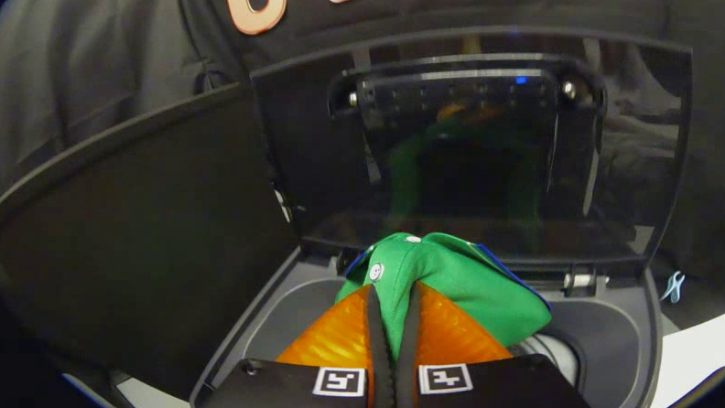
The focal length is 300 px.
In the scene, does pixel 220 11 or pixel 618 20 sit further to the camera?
pixel 220 11

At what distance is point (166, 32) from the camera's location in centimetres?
74.0

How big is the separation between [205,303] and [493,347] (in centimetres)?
29.4

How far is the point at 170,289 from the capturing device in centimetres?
23.8

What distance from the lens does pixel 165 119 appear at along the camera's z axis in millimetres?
219

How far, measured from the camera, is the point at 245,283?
0.32 m

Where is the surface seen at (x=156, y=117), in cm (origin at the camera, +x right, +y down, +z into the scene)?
(-19.3, -8.0, 21.1)

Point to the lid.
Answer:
[494, 136]

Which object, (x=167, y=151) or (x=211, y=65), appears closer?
(x=167, y=151)

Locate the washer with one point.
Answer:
(623, 348)

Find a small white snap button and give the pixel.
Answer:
[376, 272]

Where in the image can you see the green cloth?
[463, 279]

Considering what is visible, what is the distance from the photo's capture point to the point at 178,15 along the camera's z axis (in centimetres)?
75.0

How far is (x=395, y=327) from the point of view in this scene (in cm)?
11.3

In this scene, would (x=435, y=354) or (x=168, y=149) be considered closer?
(x=435, y=354)

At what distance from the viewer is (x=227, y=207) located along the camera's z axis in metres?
0.30

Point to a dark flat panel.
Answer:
(138, 239)

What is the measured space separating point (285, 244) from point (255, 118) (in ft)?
0.60

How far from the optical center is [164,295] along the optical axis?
0.23 m

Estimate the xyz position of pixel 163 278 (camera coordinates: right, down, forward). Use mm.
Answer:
(-198, 93, 232)

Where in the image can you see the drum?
[555, 353]

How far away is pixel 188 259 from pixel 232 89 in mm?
208

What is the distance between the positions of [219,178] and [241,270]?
12.3cm
